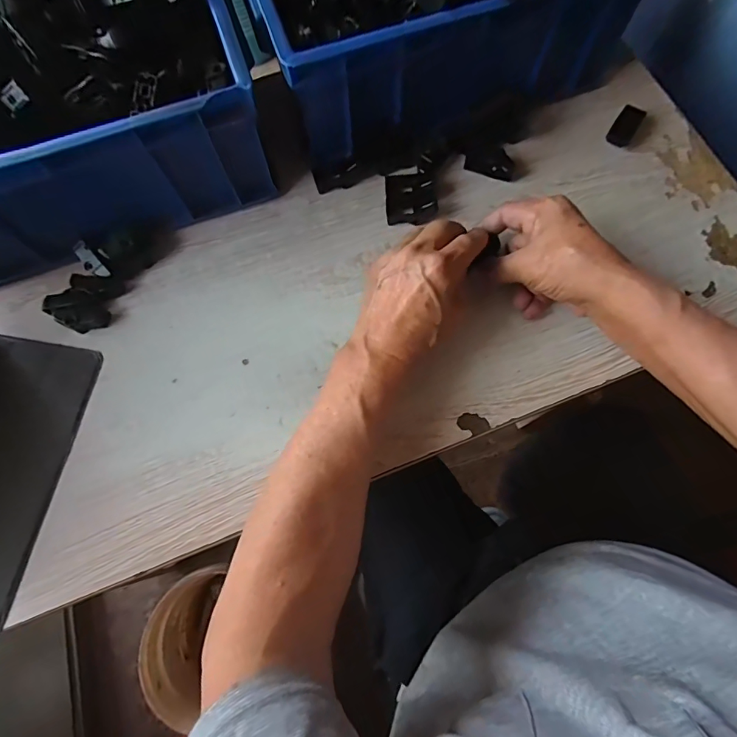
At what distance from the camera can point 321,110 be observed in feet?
1.26

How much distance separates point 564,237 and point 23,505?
0.50 m

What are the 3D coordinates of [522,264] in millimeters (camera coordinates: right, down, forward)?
(124, -84, 356)

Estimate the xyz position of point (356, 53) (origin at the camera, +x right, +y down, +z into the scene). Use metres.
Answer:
(-0.010, -0.251, 0.351)

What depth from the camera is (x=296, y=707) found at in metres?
0.23

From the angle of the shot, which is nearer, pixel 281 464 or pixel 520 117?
pixel 281 464

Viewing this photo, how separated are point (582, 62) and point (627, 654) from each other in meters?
0.50

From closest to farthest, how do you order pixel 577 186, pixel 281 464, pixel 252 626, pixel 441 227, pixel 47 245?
pixel 252 626 → pixel 281 464 → pixel 441 227 → pixel 47 245 → pixel 577 186

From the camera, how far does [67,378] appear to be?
40.3cm

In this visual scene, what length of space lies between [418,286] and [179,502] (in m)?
0.27

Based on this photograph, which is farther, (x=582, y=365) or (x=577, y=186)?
(x=577, y=186)

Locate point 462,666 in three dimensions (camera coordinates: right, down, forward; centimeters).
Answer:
(7.7, 24.4, 36.1)

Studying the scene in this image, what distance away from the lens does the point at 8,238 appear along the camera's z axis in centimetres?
38.6

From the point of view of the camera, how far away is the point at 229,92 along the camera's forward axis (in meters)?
0.33

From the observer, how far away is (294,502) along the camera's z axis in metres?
0.29

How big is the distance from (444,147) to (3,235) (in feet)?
1.36

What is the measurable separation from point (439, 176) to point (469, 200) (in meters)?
0.04

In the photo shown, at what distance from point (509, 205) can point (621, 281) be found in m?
0.12

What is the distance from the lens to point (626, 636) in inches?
11.54

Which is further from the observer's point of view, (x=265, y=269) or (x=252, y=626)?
(x=265, y=269)

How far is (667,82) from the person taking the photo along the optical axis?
769 millimetres

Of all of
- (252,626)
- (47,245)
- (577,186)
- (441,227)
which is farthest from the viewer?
(577,186)

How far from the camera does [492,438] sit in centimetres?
110.7
